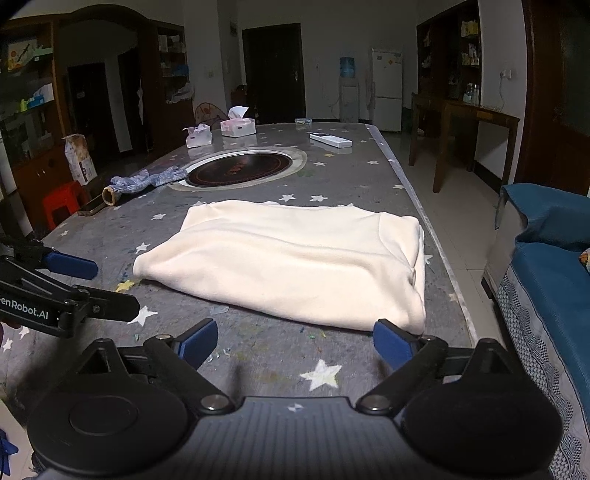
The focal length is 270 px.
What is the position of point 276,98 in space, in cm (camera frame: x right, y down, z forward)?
(-33.0, -277.1, 427.0)

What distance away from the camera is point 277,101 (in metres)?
4.293

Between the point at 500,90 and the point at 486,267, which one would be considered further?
the point at 500,90

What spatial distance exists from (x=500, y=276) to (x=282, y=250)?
1.102 metres

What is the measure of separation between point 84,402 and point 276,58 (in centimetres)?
515.4

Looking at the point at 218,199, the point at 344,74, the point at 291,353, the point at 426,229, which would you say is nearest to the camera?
the point at 291,353

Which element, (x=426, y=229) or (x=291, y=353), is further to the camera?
(x=426, y=229)

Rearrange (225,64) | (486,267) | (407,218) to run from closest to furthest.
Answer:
(407,218)
(486,267)
(225,64)

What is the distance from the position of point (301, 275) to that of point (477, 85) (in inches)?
114.54

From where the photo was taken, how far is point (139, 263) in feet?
0.806

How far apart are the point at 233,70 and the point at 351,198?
4.617m

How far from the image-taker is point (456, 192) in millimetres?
2044

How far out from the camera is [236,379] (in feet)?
0.564

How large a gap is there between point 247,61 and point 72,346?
5126mm

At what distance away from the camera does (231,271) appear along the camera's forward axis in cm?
23.5

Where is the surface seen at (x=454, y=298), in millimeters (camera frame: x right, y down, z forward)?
(146, 39, 218)

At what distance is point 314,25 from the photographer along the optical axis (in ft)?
11.209

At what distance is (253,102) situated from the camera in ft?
14.067

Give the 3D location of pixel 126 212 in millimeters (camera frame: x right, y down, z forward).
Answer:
(-306, -78, 426)

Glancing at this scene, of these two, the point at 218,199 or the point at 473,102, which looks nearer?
the point at 218,199

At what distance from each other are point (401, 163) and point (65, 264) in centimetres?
301.4

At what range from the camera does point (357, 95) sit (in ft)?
13.221

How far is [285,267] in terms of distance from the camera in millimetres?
239
